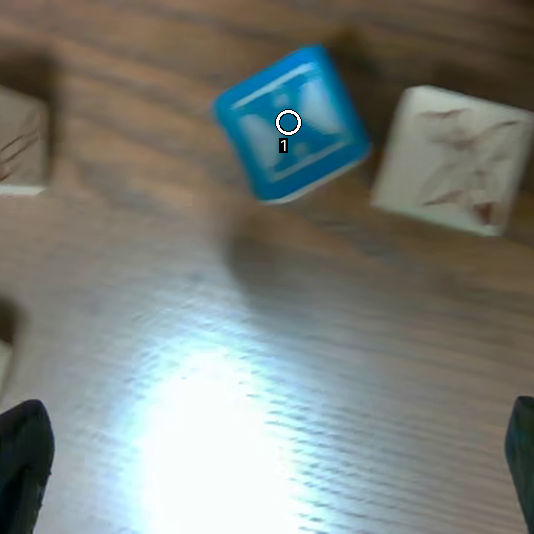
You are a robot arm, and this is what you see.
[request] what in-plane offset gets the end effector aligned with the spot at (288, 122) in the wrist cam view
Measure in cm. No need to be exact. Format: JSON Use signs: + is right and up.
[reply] {"right_cm": 0, "up_cm": 5}
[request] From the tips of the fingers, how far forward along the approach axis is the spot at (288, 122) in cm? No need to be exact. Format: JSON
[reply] {"result_cm": 5}
